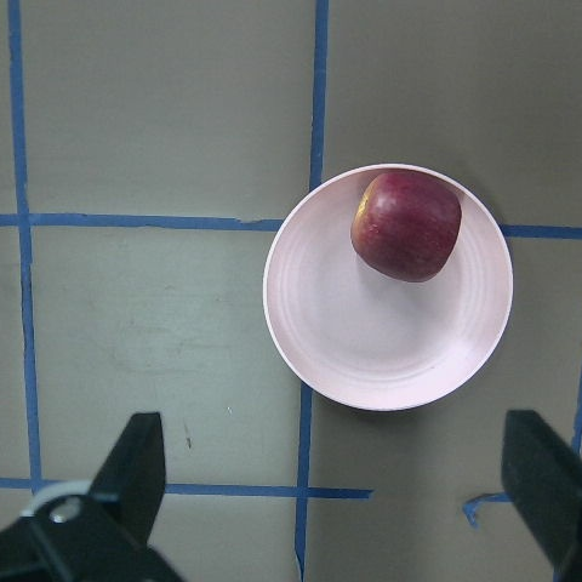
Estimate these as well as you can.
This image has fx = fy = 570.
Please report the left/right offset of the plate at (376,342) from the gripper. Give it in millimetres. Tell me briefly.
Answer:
Roughly 53 mm right.
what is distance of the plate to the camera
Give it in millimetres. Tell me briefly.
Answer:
Roughly 478 mm.
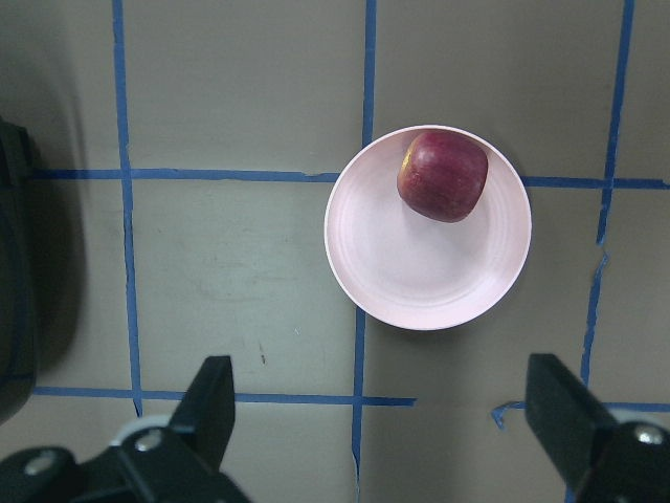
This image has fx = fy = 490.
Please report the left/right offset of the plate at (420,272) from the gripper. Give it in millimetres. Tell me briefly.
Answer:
Roughly 58 mm right.
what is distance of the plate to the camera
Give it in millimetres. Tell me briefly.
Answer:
Roughly 495 mm.
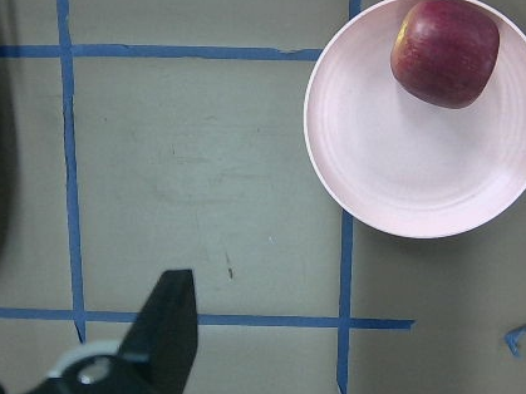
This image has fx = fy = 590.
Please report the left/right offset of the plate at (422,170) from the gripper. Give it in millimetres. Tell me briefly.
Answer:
Roughly 61 mm right.
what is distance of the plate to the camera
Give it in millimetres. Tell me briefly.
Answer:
Roughly 495 mm.
